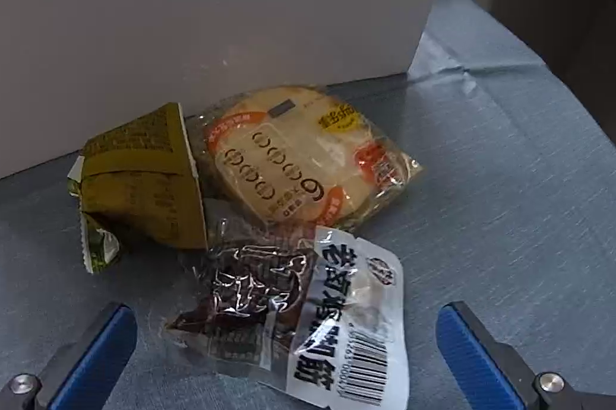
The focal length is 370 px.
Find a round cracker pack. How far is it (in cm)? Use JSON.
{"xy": [290, 151], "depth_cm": 15.2}
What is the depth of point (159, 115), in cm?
15.0
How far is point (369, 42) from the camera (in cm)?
18.4
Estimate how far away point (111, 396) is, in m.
0.109
